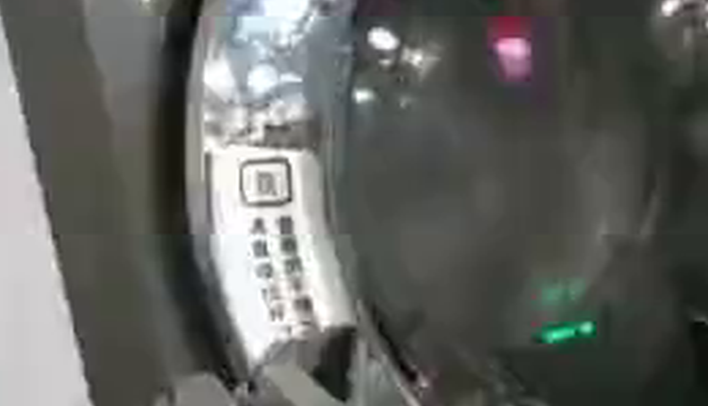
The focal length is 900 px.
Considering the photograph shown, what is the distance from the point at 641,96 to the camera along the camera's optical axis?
1.755 feet

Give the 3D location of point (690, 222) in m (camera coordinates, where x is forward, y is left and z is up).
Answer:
(0.550, -0.214, -0.013)

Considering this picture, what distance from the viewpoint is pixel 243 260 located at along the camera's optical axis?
0.46 metres

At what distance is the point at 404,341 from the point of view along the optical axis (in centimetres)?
49.9

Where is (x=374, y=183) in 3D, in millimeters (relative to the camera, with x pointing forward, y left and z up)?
(492, -13, 11)

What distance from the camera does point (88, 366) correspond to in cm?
49.6

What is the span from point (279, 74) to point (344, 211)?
77 millimetres

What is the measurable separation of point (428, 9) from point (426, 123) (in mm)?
64

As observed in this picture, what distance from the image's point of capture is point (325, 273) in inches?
18.37

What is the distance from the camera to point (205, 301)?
1.545 ft

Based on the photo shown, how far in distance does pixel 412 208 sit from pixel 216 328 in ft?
0.40

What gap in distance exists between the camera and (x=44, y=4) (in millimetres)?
464

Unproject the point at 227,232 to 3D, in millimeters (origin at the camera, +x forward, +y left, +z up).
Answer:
(461, 60, -14)

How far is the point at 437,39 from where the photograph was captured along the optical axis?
0.50 meters

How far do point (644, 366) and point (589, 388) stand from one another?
3.9 centimetres

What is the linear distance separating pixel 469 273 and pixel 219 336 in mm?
147

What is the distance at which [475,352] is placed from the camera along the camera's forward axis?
20.90 inches

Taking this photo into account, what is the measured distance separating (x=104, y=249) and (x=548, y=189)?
0.820 feet
